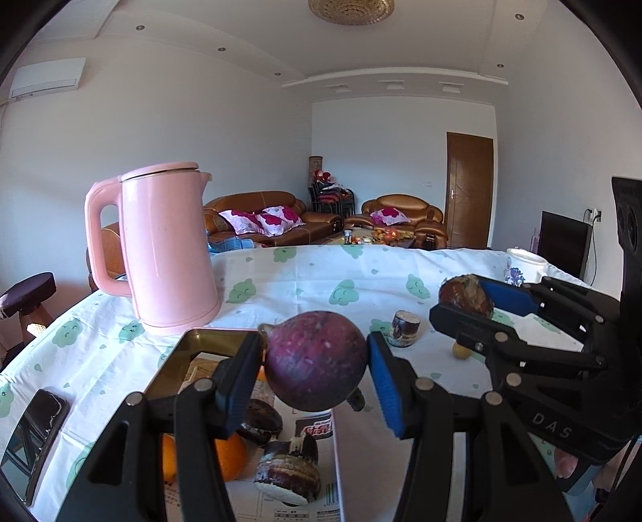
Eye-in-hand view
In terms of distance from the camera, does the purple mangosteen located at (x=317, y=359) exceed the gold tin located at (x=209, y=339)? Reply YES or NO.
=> NO
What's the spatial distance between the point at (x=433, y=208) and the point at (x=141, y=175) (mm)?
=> 3983
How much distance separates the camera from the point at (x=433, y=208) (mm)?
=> 3479
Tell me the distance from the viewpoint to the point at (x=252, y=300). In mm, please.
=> 393
